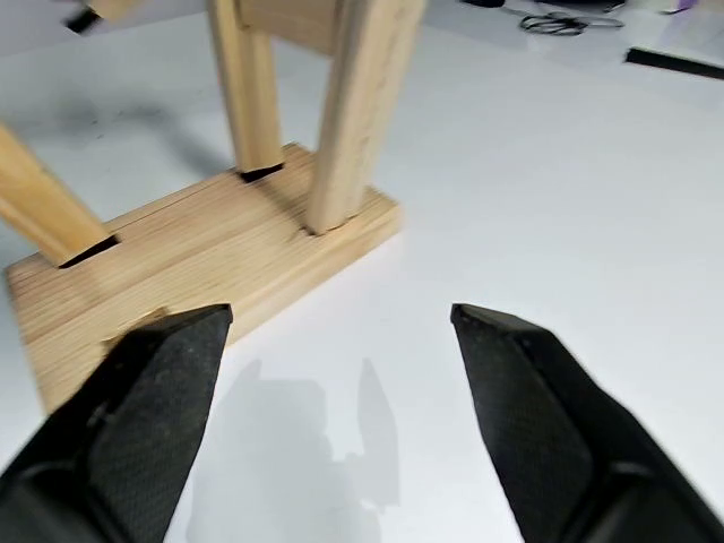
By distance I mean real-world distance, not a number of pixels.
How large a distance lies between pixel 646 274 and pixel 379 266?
183 millimetres

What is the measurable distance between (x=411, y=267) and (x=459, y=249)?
42 mm

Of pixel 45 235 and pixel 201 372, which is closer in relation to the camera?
pixel 201 372

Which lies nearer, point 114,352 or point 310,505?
point 114,352

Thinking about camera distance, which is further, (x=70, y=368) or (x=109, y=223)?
(x=109, y=223)

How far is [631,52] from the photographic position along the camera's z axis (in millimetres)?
517

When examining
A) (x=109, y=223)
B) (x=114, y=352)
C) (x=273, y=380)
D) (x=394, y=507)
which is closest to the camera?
(x=114, y=352)

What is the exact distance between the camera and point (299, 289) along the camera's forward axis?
0.222 m

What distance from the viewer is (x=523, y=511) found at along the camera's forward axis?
6.7 cm

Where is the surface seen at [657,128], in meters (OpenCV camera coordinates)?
(0.325, -0.175, 0.366)

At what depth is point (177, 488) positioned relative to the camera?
73 millimetres

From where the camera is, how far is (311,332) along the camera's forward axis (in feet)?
0.697

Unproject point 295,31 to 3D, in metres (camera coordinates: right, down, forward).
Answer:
(-0.030, -0.134, 0.177)

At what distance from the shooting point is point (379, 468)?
163 mm

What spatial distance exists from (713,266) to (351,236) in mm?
255

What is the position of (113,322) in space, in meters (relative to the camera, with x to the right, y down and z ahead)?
(-0.133, 0.017, 0.191)

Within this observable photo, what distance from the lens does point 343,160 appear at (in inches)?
7.28

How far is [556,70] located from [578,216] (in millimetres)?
330

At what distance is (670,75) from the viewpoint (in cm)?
45.9

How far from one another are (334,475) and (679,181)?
1.241ft

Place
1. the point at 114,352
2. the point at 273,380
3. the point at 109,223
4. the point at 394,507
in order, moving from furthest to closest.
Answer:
the point at 109,223, the point at 273,380, the point at 394,507, the point at 114,352

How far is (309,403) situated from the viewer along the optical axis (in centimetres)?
18.4

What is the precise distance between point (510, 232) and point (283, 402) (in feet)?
0.682
